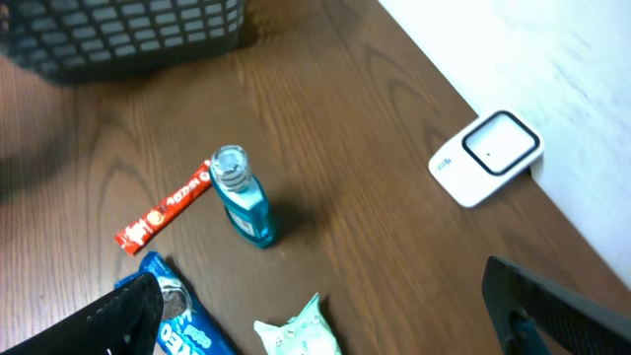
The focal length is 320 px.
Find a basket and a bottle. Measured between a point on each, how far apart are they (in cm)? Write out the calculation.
Basket: pixel (80, 40), depth ≈ 44.0 cm
Bottle: pixel (235, 182), depth ≈ 27.9 cm
Offset in the image plane ≈ 32.0 cm
Depth offset = 44.0 − 27.9 = 16.1 cm
Total distance = √(offset in the image plane² + depth offset²) = √(32.0² + 16.1²) = 35.8 cm
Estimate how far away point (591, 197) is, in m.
0.429
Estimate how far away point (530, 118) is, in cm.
46.5
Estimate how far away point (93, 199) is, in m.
0.423
